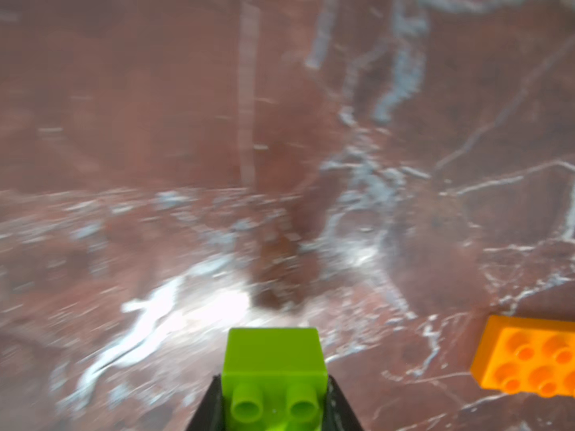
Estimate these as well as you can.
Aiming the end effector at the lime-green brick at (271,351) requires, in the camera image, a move up.
